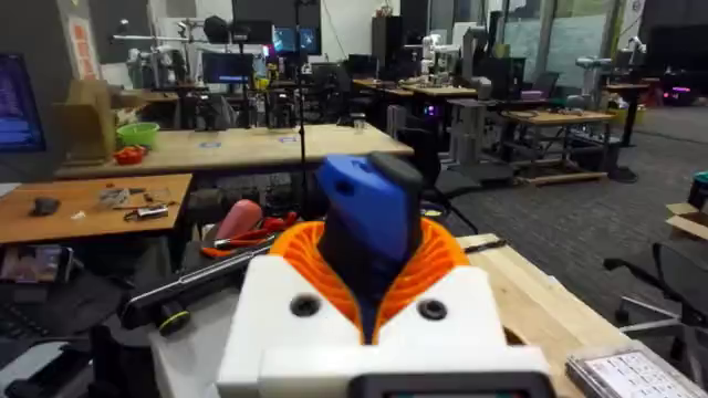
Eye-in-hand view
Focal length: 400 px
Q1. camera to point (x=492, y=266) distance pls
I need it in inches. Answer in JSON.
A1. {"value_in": 34.5}

